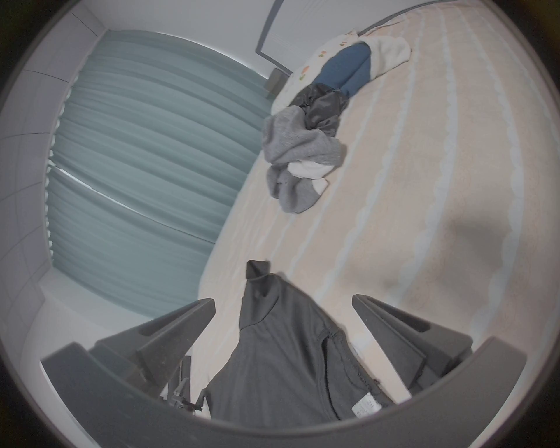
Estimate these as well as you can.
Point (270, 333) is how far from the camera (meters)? 0.212 meters from the camera.
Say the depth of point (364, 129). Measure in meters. The depth is 0.215 meters.
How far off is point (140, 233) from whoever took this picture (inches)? That's 47.4 inches.
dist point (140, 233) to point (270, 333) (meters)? ~1.733 meters
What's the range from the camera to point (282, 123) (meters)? Its depth is about 0.281 meters.
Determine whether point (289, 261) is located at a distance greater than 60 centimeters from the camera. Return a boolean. False
